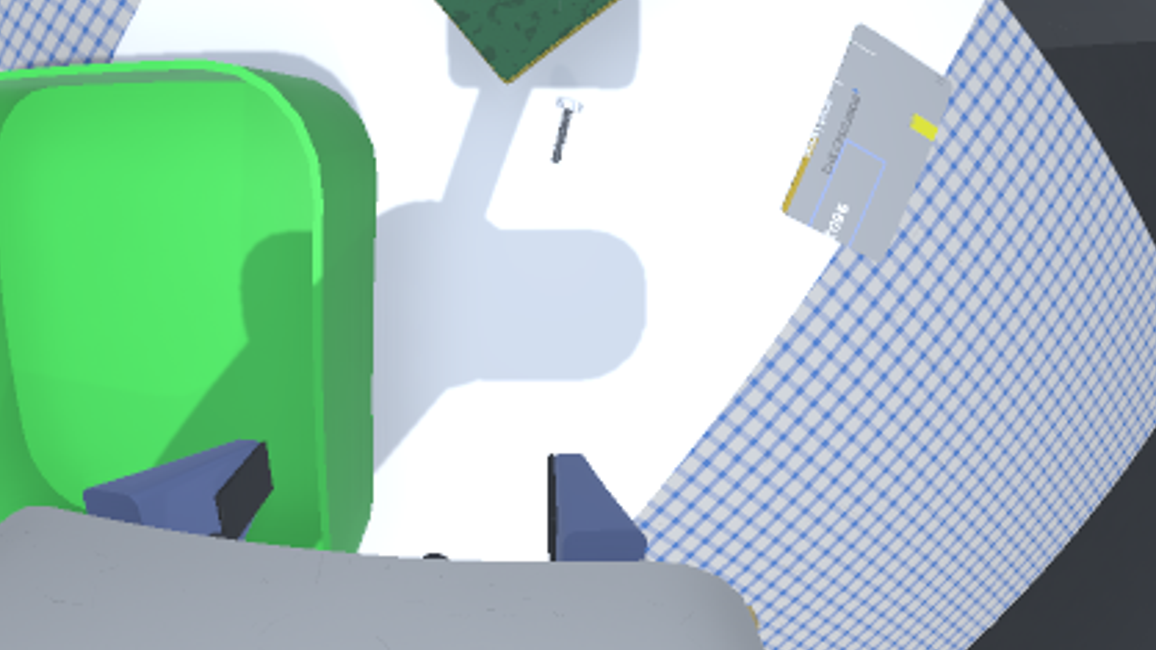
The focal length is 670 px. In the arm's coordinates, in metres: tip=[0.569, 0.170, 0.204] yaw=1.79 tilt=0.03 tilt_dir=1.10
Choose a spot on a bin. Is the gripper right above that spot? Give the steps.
Bin: pixel (136, 286)
Spot straight below the gripper: (451, 331)
Gap right in the image ≈ -0.138 m
Gap up in the image ≈ 0.019 m
Image right, in the arm's axes = (cos(yaw), sin(yaw)) = (cos(1.79), sin(1.79)) = (-0.217, 0.976)
Image up, in the arm's axes = (-sin(yaw), cos(yaw)) = (-0.976, -0.217)
Move = gap right × image right + gap up × image up = -0.138 × (-0.217, 0.976) + 0.019 × (-0.976, -0.217) = (0.011, -0.139) m
Target = tip + move = (0.569, 0.170) + (0.011, -0.139) = (0.580, 0.031) m
Length of the move = √(0.011² + (-0.139)²) = 0.139 m
Lined up (within 0.02 m)? 0.139 ≥ 0.02, so no
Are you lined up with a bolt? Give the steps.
Bolt: pixel (565, 123)
Spot straight below the gripper: (451, 331)
Gap right in the image ≈ 0.044 m
Gap up in the image ≈ 0.080 m
Image right, in the arm's axes = (cos(yaw), sin(yaw)) = (cos(1.79), sin(1.79)) = (-0.217, 0.976)
Image up, in the arm's axes = (-sin(yaw), cos(yaw)) = (-0.976, -0.217)
Move = gap right × image right + gap up × image up = 0.044 × (-0.217, 0.976) + 0.080 × (-0.976, -0.217) = (-0.088, 0.026) m
Target = tip + move = (0.569, 0.170) + (-0.088, 0.026) = (0.481, 0.196) m
Length of the move = √((-0.088)² + 0.026²) = 0.092 m
Lined up (within 0.02 m)? 0.092 ≥ 0.02, so no
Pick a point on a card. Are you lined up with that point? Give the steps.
Card: pixel (869, 145)
Spot straight below the gripper: (451, 331)
Gap right in the image ≈ 0.169 m
Gap up in the image ≈ 0.077 m
Image right, in the arm's axes = (cos(yaw), sin(yaw)) = (cos(1.79), sin(1.79)) = (-0.217, 0.976)
Image up, in the arm's axes = (-sin(yaw), cos(yaw)) = (-0.976, -0.217)
Move = gap right × image right + gap up × image up = 0.169 × (-0.217, 0.976) + 0.077 × (-0.976, -0.217) = (-0.112, 0.148) m
Target = tip + move = (0.569, 0.170) + (-0.112, 0.148) = (0.457, 0.318) m
Length of the move = √((-0.112)² + 0.148²) = 0.186 m
Lined up (within 0.02 m)? 0.186 ≥ 0.02, so no
